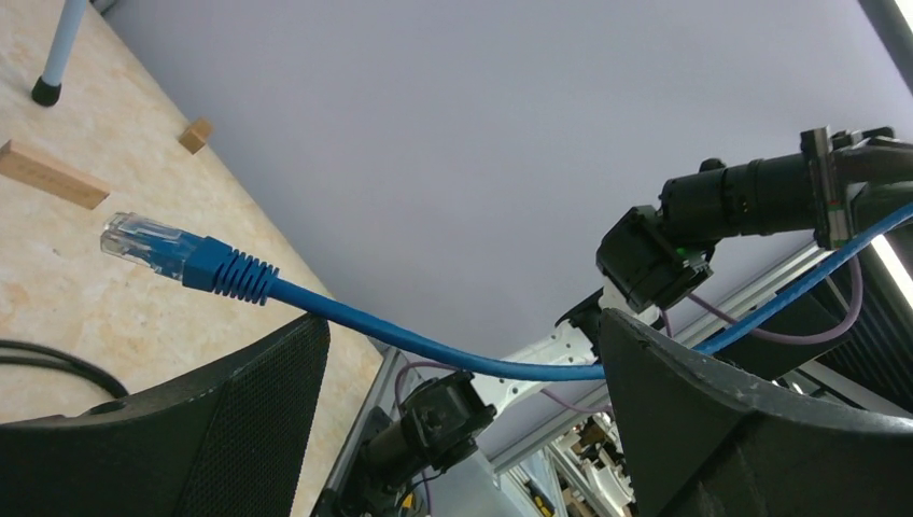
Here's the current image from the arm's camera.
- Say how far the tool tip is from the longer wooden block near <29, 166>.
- 42.6 cm
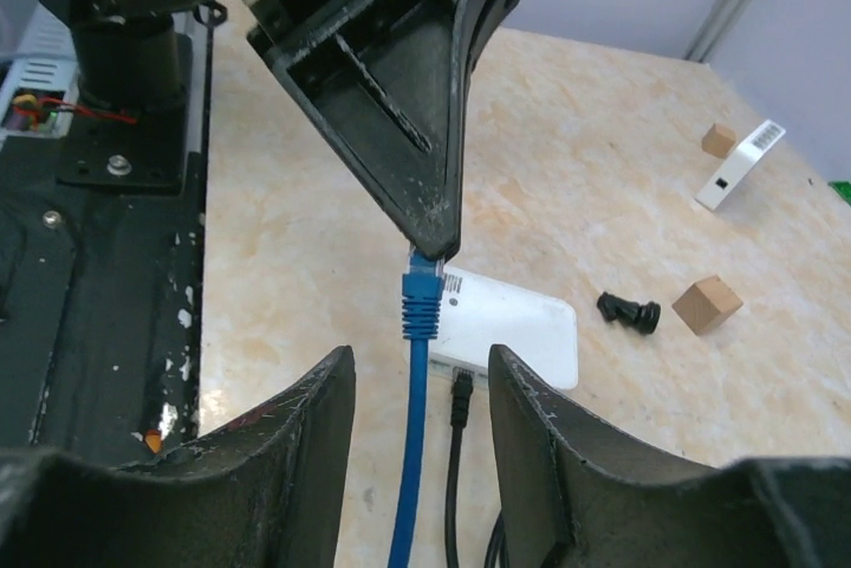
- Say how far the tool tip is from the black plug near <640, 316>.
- 26.0 cm
